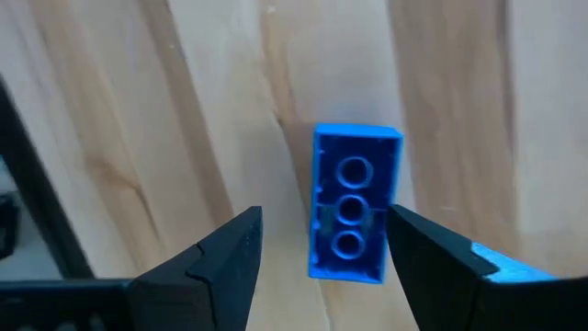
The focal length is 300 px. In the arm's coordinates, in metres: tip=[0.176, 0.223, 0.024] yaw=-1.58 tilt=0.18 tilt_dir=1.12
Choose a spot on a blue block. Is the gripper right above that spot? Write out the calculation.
Blue block: at (354, 217)
Where the gripper would land: (331, 202)
Error right in the picture ≈ 0.009 m
Error up in the picture ≈ -0.007 m
Picture right, in the arm's axes = (cos(yaw), sin(yaw)) = (cos(-1.58), sin(-1.58)) = (-0.009, -1.000)
Picture up, in the arm's axes = (-sin(yaw), cos(yaw)) = (1.000, -0.009)
Move = error right × picture right + error up × picture up = 0.009 × (-0.009, -1.000) + (-0.007) × (1.000, -0.009) = (-0.007, -0.009) m
New position = tip + move = (0.176, 0.223) + (-0.007, -0.009) = (0.169, 0.214) m
Length of the move = √((-0.007)² + (-0.009)²) = 0.011 m
Lined up (within 0.02 m)? 0.011 < 0.02, so yes
